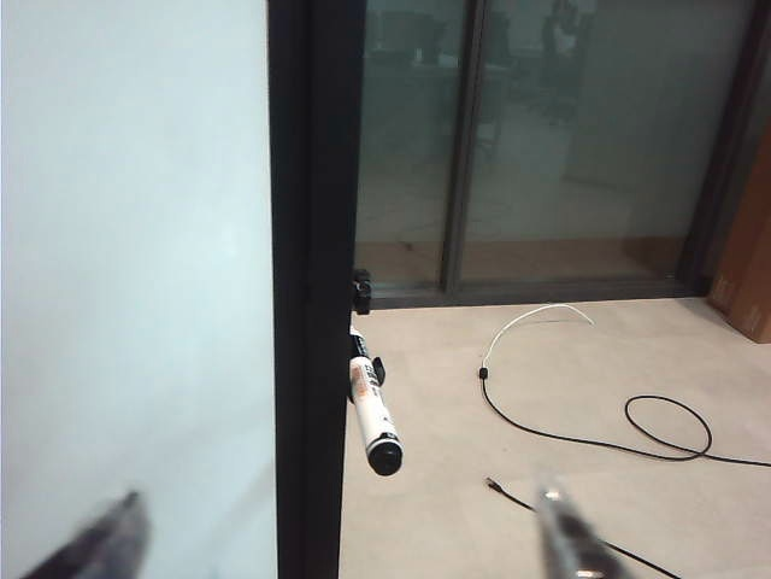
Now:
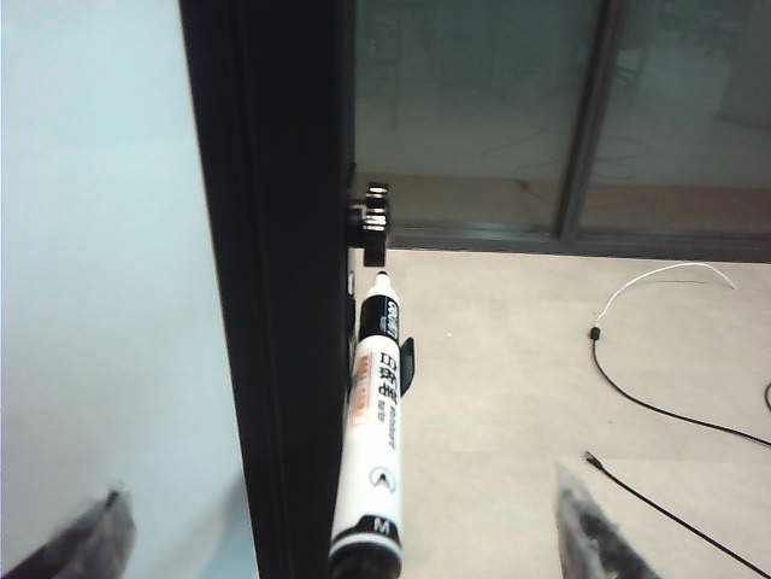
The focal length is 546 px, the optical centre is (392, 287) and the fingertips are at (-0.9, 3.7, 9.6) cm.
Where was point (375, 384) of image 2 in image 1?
[367, 380]
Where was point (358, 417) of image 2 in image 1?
[362, 396]
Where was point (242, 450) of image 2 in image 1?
[276, 442]
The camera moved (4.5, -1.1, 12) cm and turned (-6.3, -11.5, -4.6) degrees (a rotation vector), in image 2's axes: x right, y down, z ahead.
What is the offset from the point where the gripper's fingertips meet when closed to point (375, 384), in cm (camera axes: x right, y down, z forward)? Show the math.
Same point in image 1: (367, 380)
Lens distortion: small
Without the rotation = (367, 380) rotated by (6.3, 11.5, 4.6) degrees = (472, 322)
Shift in x = 472 - 375 = 97 px
Pixels from centre = 472 - 392 = 80 px
Depth = (focal length * move right - pixels from centre * move ahead) / shift = (546 * 4.5 - 80 * 12) / 97 = (2457 - 960) / 97 = 1497 / 97 = 15.4 cm
Right of the camera = (x - centre x) * depth / focal length = (375 - 392) * 15.4 / 546 = -0.5 cm
Down from the camera = (y - centre y) * depth / focal length = (384 - 287) * 15.4 / 546 = 2.7 cm
Offset = (right, down, depth) - fingertips = (-0.5, 2.7, 15.4) - (-0.9, 3.7, 9.6) = (0.4, -1.0, 5.8) cm
Between the fingers? no
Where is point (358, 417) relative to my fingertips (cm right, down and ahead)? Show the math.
Same point in image 1: (362, 396)
Lens distortion: small
Without the rotation = (362, 396) rotated by (6.3, 11.5, 4.6) degrees = (466, 337)
Shift in x = 466 - 358 = 108 px
Pixels from centre = 466 - 392 = 74 px
Depth = (focal length * move right - pixels from centre * move ahead) / shift = (546 * 4.5 - 74 * 12) / 108 = (2457 - 888) / 108 = 1569 / 108 = 14.5 cm
Right of the camera = (x - centre x) * depth / focal length = (358 - 392) * 14.5 / 546 = -0.9 cm
Down from the camera = (y - centre y) * depth / focal length = (417 - 287) * 14.5 / 546 = 3.5 cm
Offset = (right, down, depth) - fingertips = (-0.9, 3.5, 14.5) - (-0.9, 3.7, 9.6) = (0.0, -0.2, 4.9) cm
Between the fingers? no
